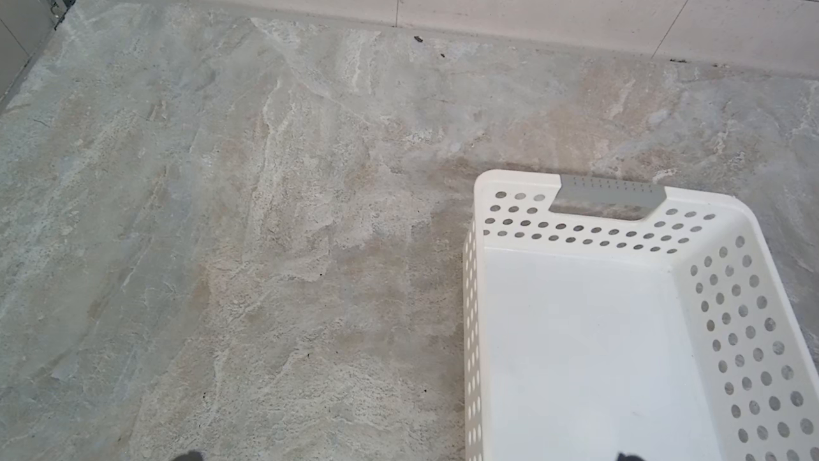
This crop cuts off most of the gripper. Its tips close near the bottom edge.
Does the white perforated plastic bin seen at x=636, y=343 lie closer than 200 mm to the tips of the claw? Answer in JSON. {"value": false}
